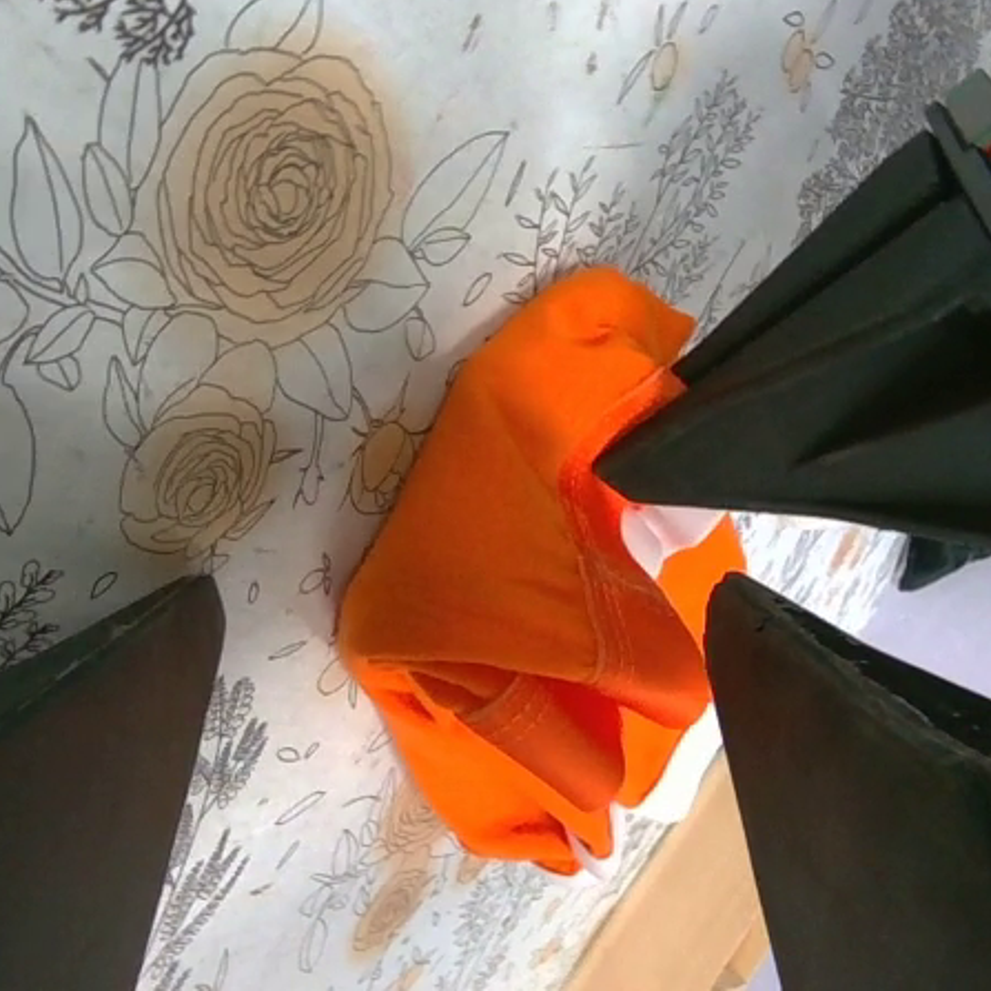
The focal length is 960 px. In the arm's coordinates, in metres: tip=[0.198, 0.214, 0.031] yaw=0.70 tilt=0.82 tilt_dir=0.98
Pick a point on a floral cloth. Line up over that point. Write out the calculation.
Floral cloth: pixel (36, 225)
Spot straight below the gripper: (454, 587)
Error right in the picture: about -0.036 m
Error up in the picture: about 0.063 m
Picture right, in the arm's axes = (cos(yaw), sin(yaw)) = (cos(0.70), sin(0.70)) = (0.765, 0.644)
Picture up, in the arm's axes = (-sin(yaw), cos(yaw)) = (-0.644, 0.765)
Move = error right * picture right + error up * picture up = -0.036 * (0.765, 0.644) + 0.063 * (-0.644, 0.765) = (-0.068, 0.025) m
Target = tip + move = (0.198, 0.214) + (-0.068, 0.025) = (0.130, 0.239) m
Length of the move = sqrt((-0.068)^2 + 0.025^2) = 0.072 m
Lined up before moving (within 0.02 m)? 0.072 >= 0.02, so no
